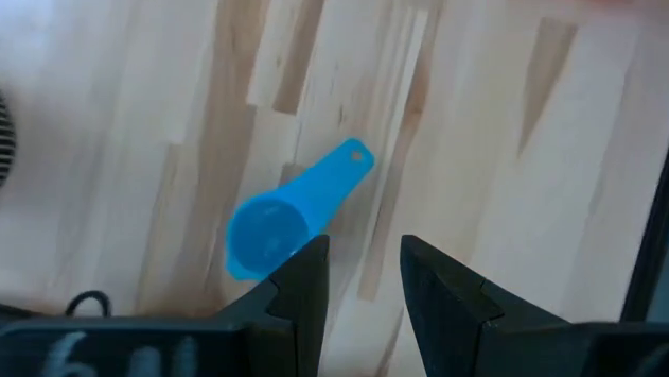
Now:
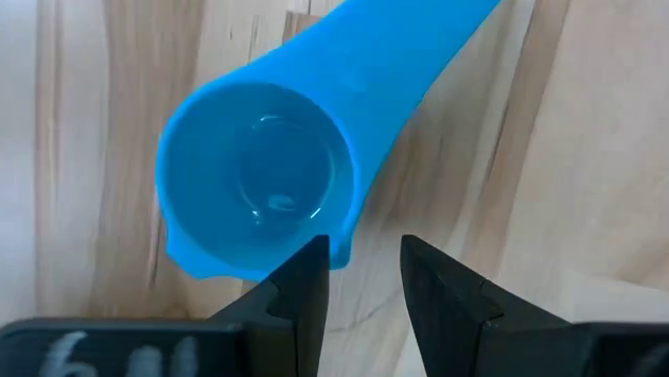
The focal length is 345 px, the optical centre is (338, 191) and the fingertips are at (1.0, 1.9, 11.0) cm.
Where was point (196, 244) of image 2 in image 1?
[240, 264]
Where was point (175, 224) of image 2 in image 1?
[235, 253]
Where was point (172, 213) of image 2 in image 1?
[234, 249]
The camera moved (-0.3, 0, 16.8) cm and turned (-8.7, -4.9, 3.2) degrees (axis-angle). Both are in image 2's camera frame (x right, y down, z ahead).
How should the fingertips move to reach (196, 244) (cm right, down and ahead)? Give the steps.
Same point in image 1: (240, 264)
Lens distortion: small
Without the rotation = (240, 264) rotated by (8.7, 4.9, -3.2) degrees = (276, 214)
Disparity in x = 276 − 196 = 80 px
Pixels from centre = 276 − 338 = -62 px
Depth = (focal length × move right − pixels from centre × move ahead) / disparity = (345 × (-0.3) − (-62) × 16.8) / 80 = (-103.5 − (-1041.6)) / 80 = 938.1 / 80 = 11.7 cm
Right of the camera = (x − centre x) × depth / focal length = (196 − 338) × 11.7 / 345 = -4.8 cm
Down from the camera = (y − centre y) × depth / focal length = (244 − 191) × 11.7 / 345 = 1.8 cm
Offset = (right, down, depth) − fingertips = (-4.8, 1.8, 11.7) − (1.0, 1.9, 11.0) = (-5.8, -0.1, 0.7) cm
Between the fingers? no
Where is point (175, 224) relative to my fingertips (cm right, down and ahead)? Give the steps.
Same point in image 1: (235, 253)
Lens distortion: small
Without the rotation = (235, 253) rotated by (8.7, 4.9, -3.2) degrees = (270, 204)
Disparity in x = 270 − 175 = 95 px
Pixels from centre = 270 − 338 = -68 px
Depth = (focal length × move right − pixels from centre × move ahead) / disparity = (345 × (-0.3) − (-68) × 16.8) / 95 = (-103.5 − (-1142.4)) / 95 = 1038.9 / 95 = 10.9 cm
Right of the camera = (x − centre x) × depth / focal length = (175 − 338) × 10.9 / 345 = -5.1 cm
Down from the camera = (y − centre y) × depth / focal length = (224 − 191) × 10.9 / 345 = 1.0 cm
Offset = (right, down, depth) − fingertips = (-5.1, 1.0, 10.9) − (1.0, 1.9, 11.0) = (-6.1, -0.9, -0.1) cm
Between the fingers? no
